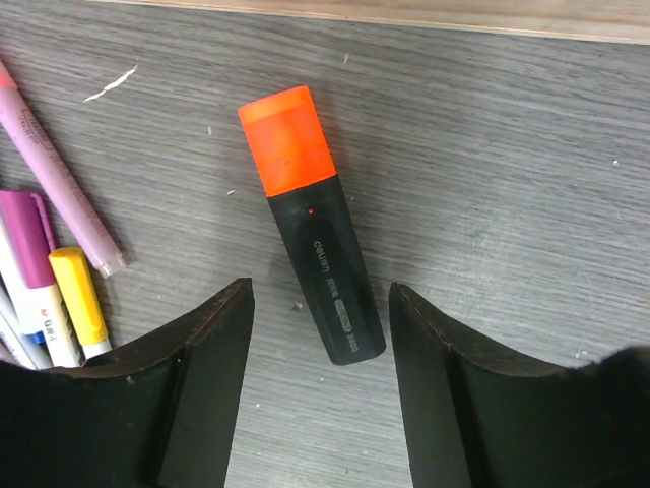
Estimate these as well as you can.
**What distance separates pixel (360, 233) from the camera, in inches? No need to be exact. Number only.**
6

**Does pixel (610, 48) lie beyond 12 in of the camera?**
No

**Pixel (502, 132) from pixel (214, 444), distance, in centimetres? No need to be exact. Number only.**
14

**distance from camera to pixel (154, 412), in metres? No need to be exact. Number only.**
0.06

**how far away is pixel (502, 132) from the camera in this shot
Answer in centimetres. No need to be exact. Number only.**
14

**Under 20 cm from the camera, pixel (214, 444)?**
Yes

